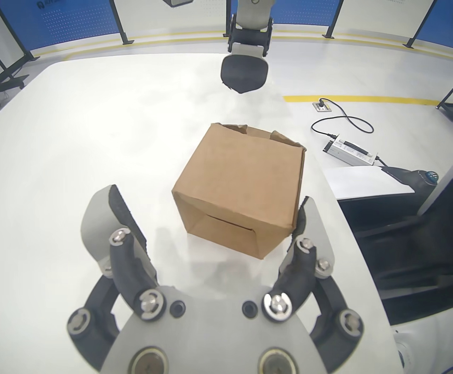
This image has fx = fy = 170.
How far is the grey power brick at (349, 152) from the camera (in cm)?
104.5
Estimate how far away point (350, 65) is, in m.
1.764
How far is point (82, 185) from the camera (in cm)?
21.0
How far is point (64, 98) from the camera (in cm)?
32.6
